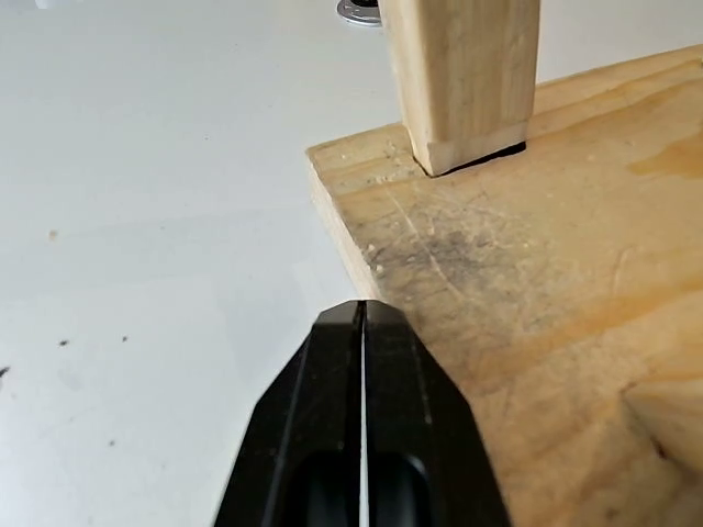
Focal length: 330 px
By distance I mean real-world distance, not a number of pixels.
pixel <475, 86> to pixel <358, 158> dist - 0.048 m
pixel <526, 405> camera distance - 0.084 m
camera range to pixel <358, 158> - 0.134 m
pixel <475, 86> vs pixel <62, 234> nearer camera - pixel <475, 86>
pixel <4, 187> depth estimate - 0.154 m
